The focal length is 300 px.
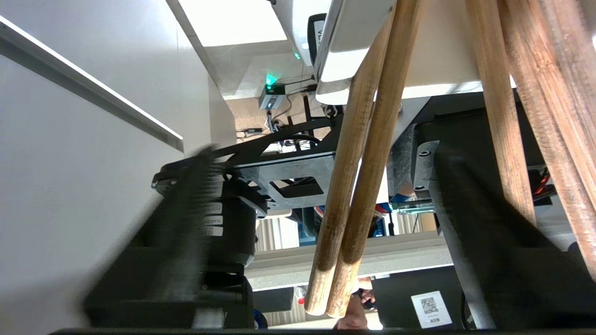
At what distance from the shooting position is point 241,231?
14.04 inches

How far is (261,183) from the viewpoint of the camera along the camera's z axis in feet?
1.157

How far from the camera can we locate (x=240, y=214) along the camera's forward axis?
0.358 meters

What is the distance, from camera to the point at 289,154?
12.18 inches

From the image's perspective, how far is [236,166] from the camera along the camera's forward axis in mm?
323

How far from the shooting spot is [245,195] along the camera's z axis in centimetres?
35.6

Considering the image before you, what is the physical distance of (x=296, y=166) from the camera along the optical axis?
31.8cm

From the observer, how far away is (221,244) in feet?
1.132
